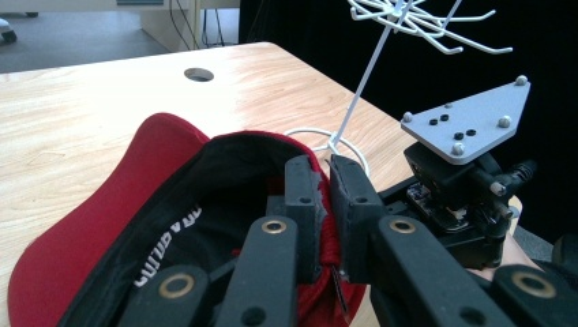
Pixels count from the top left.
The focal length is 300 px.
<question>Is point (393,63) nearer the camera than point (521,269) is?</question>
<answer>no</answer>
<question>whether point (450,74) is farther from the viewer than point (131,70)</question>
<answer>yes</answer>
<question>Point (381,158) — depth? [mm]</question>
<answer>Estimated at 450 millimeters.</answer>
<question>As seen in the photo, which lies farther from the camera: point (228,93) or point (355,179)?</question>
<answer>Point (228,93) is deeper.</answer>
